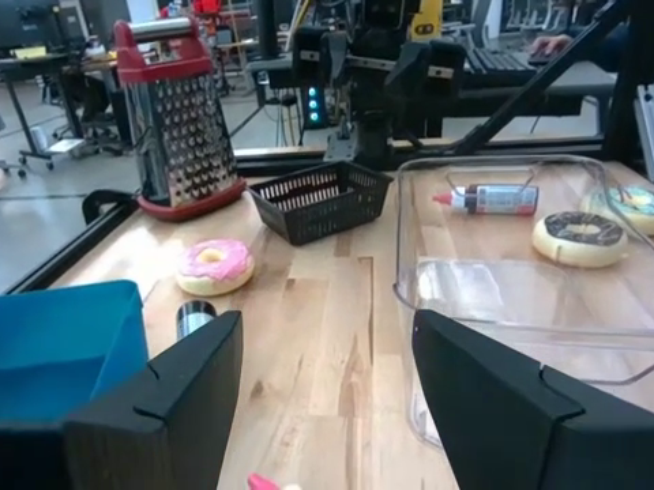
Q1. Sideways adjustment for the black basket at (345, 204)? Report lengths in mm.
A1. Right by 54 mm

Q2. How far is the black basket beyond where the jaws currently end, along the gripper axis? Report lengths in mm.
A2. 412 mm

